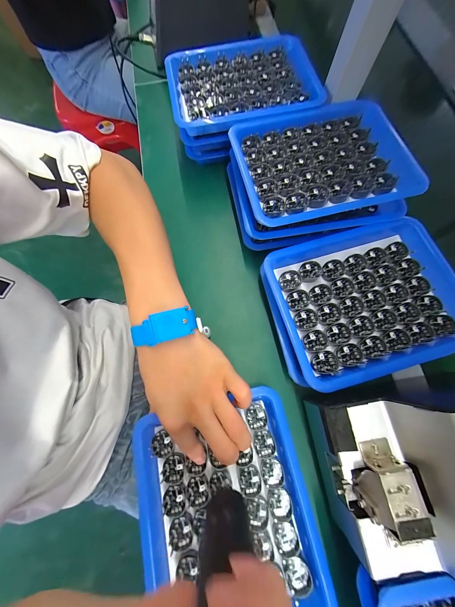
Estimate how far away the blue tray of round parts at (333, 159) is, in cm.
28.1
